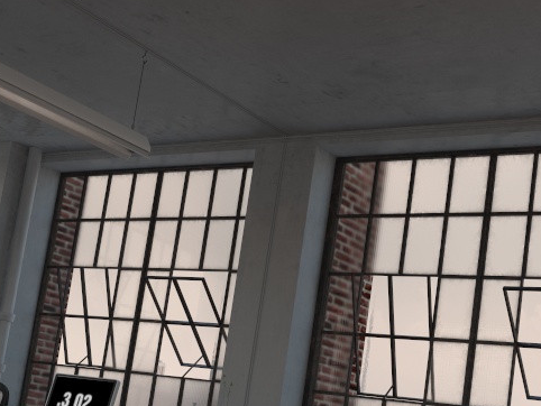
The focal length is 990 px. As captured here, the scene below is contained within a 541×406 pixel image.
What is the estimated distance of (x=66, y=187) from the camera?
9.46 meters

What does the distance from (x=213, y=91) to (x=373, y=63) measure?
1342 mm

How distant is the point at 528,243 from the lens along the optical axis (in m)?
6.74

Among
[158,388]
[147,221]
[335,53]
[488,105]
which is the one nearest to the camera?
[335,53]

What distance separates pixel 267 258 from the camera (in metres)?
7.51

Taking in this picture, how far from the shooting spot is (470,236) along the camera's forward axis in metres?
7.00

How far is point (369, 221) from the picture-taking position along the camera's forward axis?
7.47 m

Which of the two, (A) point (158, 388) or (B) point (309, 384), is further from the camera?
(A) point (158, 388)

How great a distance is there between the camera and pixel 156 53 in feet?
21.2

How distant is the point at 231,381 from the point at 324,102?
2.18m

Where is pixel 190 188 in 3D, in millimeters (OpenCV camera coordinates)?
(-690, -117, 8581)

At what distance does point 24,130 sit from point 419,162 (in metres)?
3.47

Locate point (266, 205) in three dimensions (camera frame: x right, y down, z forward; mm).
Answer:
(-31, 24, 7660)

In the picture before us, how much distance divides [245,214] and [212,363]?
1.29 meters

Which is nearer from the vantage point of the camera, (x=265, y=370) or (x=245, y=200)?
(x=265, y=370)

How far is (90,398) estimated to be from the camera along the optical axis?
7634 mm

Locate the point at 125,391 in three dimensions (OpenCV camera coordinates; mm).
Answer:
(-1238, 1607, 8343)

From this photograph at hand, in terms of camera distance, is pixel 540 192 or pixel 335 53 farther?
pixel 540 192

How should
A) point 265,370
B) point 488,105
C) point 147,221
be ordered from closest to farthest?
point 488,105 < point 265,370 < point 147,221

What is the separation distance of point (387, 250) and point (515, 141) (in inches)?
47.4

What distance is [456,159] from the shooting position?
7231 millimetres

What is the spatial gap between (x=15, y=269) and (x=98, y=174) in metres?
1.17

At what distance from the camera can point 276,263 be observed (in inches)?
294
